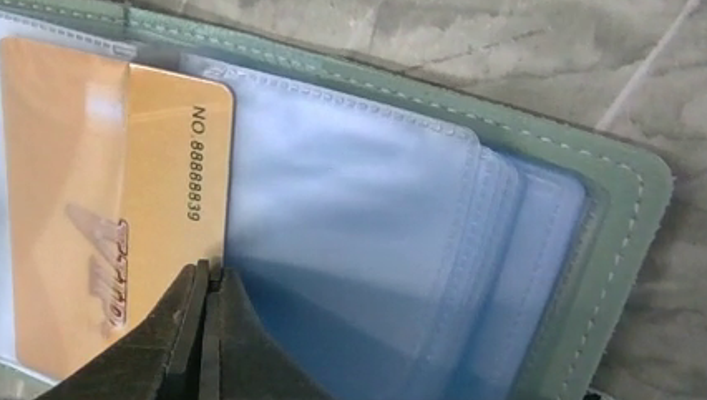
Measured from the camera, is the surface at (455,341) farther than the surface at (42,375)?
No
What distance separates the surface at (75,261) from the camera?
15.5cm
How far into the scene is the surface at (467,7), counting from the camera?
11.8cm
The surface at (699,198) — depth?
11.3cm
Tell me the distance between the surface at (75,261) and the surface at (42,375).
3.9cm
